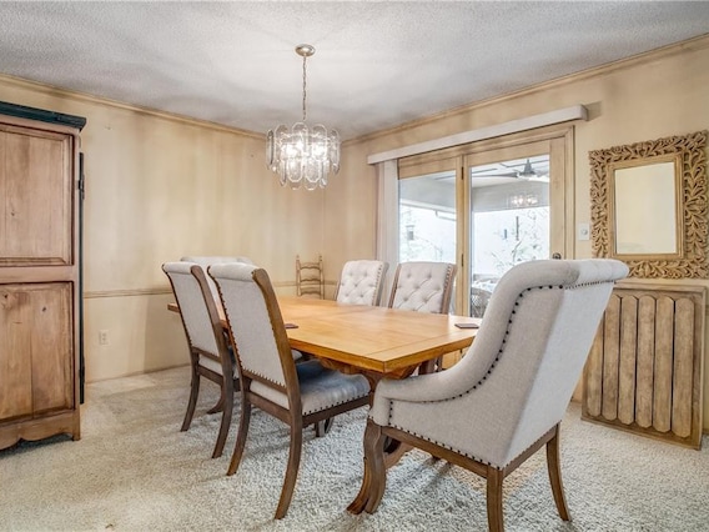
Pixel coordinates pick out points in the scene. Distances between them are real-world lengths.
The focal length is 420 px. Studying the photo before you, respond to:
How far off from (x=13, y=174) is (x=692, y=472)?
3627 mm

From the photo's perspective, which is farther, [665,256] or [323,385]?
[665,256]

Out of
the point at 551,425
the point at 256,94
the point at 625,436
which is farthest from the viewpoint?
the point at 256,94

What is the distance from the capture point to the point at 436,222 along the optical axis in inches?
159

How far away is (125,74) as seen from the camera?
2988mm

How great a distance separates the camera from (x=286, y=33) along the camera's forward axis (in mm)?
2447

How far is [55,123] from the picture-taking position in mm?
2201

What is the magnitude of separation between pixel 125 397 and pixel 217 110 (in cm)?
248

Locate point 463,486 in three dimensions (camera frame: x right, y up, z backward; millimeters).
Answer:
(482, -974, -1864)

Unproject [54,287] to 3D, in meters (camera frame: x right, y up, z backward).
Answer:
(-1.60, -0.12, -2.23)

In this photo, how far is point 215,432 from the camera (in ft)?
7.99

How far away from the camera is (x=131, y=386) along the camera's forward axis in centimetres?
331

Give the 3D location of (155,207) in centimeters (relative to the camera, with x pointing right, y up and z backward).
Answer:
(-179, 52, -376)

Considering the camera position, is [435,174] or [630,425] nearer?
[630,425]

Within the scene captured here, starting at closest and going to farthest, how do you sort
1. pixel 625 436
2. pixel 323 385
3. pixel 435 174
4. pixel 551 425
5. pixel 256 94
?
pixel 551 425 < pixel 323 385 < pixel 625 436 < pixel 256 94 < pixel 435 174

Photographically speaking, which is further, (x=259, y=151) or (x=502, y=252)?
(x=259, y=151)

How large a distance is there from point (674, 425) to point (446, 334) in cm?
159

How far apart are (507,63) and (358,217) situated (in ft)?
7.22

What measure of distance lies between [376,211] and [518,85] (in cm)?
176

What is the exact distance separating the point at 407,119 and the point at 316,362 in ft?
8.79

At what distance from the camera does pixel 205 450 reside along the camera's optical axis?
7.25ft

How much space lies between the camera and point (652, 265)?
2.66 metres

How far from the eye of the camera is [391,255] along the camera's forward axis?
4.28 metres
